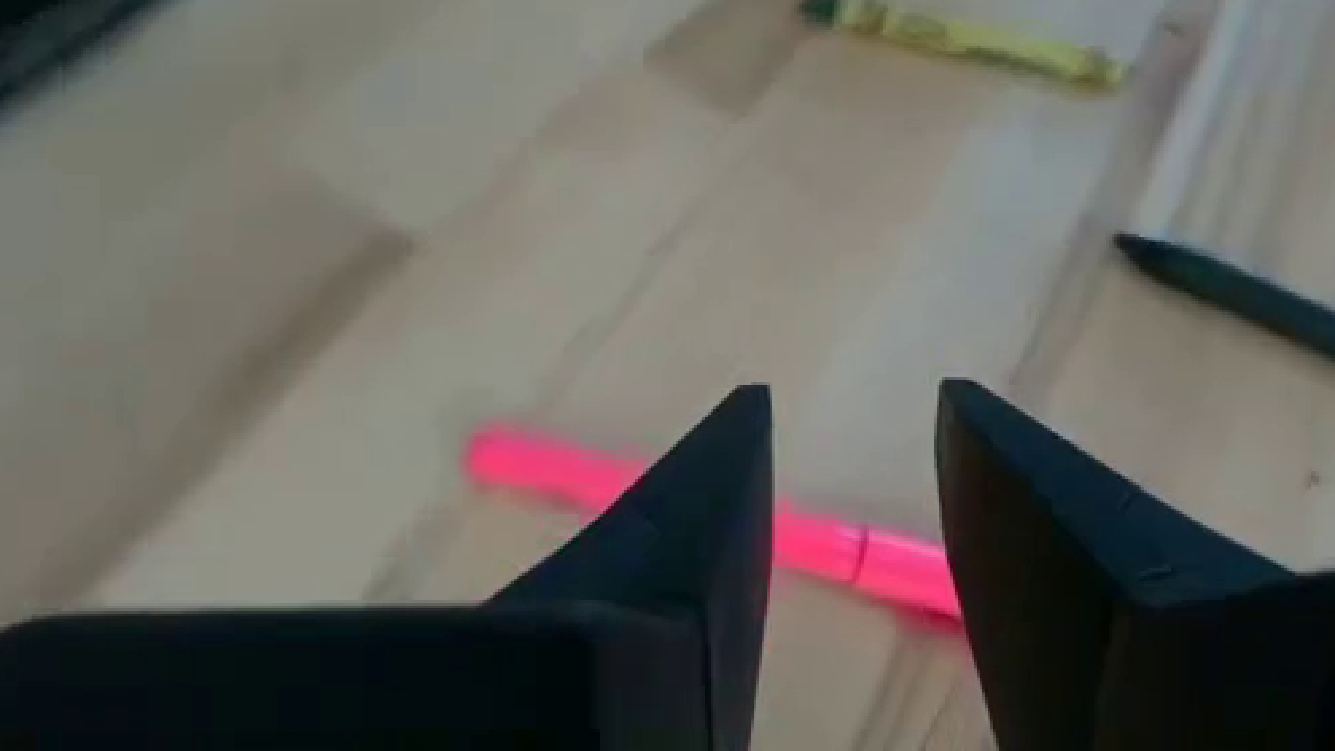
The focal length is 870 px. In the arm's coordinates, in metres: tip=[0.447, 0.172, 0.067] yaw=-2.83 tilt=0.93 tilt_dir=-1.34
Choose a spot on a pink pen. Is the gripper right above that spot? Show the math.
Pink pen: at (886, 563)
Going straight down, the gripper lands at: (780, 563)
Error right in the picture ≈ 0.021 m
Error up in the picture ≈ 0.000 m
Picture right, in the arm's axes = (cos(yaw), sin(yaw)) = (cos(-2.83), sin(-2.83)) = (-0.952, -0.307)
Picture up, in the arm's axes = (-sin(yaw), cos(yaw)) = (0.307, -0.952)
Move = error right × picture right + error up × picture up = 0.021 × (-0.952, -0.307) + 0.000 × (0.307, -0.952) = (-0.020, -0.006) m
Goal = tip + move = (0.447, 0.172) + (-0.020, -0.006) = (0.427, 0.166) m
Distance to move = √((-0.020)² + (-0.006)²) = 0.021 m
Lined up (within 0.02 m)? 0.021 ≥ 0.02, so no
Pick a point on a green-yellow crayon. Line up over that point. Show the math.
Green-yellow crayon: at (956, 39)
Going straight down, the gripper lands at: (780, 563)
Error right in the picture ≈ 0.046 m
Error up in the picture ≈ 0.133 m
Picture right, in the arm's axes = (cos(yaw), sin(yaw)) = (cos(-2.83), sin(-2.83)) = (-0.952, -0.307)
Picture up, in the arm's axes = (-sin(yaw), cos(yaw)) = (0.307, -0.952)
Move = error right × picture right + error up × picture up = 0.046 × (-0.952, -0.307) + 0.133 × (0.307, -0.952) = (-0.003, -0.141) m
Goal = tip + move = (0.447, 0.172) + (-0.003, -0.141) = (0.444, 0.031) m
Distance to move = √((-0.003)² + (-0.141)²) = 0.141 m
Already lined up (within 0.02 m)? 0.141 ≥ 0.02, so no
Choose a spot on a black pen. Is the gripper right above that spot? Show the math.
Black pen: at (1191, 270)
Going straight down, the gripper lands at: (780, 563)
Error right in the picture ≈ 0.096 m
Error up in the picture ≈ 0.068 m
Picture right, in the arm's axes = (cos(yaw), sin(yaw)) = (cos(-2.83), sin(-2.83)) = (-0.952, -0.307)
Picture up, in the arm's axes = (-sin(yaw), cos(yaw)) = (0.307, -0.952)
Move = error right × picture right + error up × picture up = 0.096 × (-0.952, -0.307) + 0.068 × (0.307, -0.952) = (-0.071, -0.094) m
Goal = tip + move = (0.447, 0.172) + (-0.071, -0.094) = (0.376, 0.078) m
Distance to move = √((-0.071)² + (-0.094)²) = 0.118 m
Lined up (within 0.02 m)? 0.118 ≥ 0.02, so no
